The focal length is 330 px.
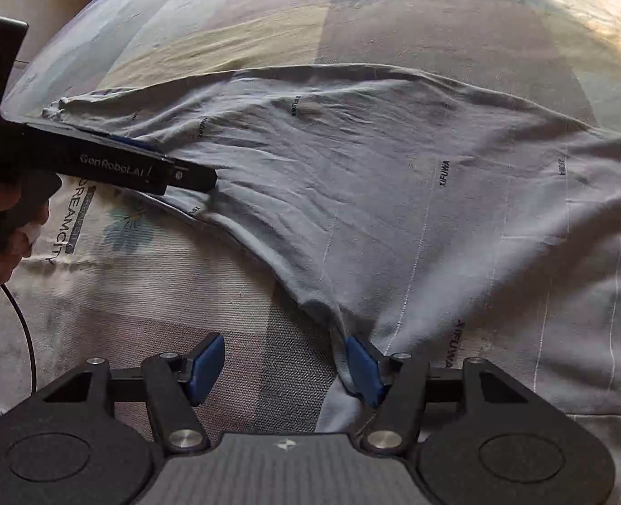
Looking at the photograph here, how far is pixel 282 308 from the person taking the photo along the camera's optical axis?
185 millimetres

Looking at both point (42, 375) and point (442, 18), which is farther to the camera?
point (442, 18)

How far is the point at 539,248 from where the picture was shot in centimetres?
15.4

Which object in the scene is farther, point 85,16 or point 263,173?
point 85,16

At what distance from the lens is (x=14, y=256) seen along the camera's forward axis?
0.150m

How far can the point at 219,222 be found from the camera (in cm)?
21.6

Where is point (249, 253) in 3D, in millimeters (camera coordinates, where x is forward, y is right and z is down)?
(203, -37, 1)

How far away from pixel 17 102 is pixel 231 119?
32.11 inches

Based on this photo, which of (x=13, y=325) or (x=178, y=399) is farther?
(x=13, y=325)

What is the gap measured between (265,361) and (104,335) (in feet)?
0.422

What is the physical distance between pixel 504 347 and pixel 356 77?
22.3cm

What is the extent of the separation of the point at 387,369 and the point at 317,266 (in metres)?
0.095

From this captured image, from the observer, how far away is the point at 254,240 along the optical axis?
0.205 meters

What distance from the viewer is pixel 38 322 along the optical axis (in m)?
0.228

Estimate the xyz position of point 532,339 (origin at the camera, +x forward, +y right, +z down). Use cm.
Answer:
(14.0, 11.3, 4.2)

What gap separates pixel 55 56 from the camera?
63.6 centimetres

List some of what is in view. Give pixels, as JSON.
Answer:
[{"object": "cable", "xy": [25, 327]}]

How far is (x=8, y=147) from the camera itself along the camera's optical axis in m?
0.112
